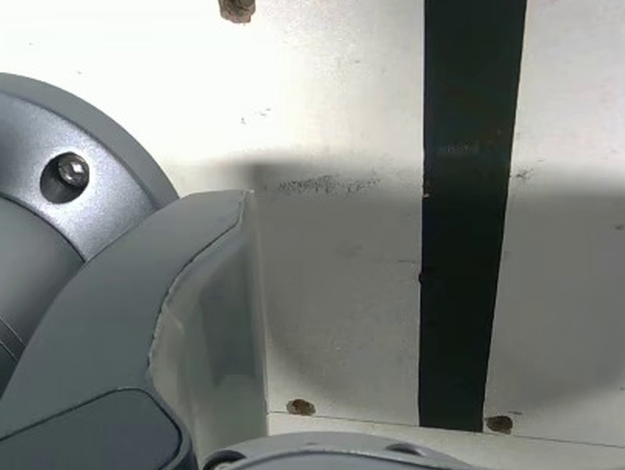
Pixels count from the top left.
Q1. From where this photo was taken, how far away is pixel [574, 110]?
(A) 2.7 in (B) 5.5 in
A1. (B)

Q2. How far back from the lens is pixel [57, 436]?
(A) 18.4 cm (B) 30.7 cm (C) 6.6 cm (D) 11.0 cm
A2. (C)

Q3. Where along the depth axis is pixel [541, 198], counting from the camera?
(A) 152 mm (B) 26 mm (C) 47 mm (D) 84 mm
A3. (A)

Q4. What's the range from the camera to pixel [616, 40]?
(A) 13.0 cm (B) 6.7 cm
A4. (A)

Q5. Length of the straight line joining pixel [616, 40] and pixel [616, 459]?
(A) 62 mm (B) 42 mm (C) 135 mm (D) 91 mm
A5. (C)

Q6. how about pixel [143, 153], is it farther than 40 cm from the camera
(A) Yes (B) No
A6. (B)

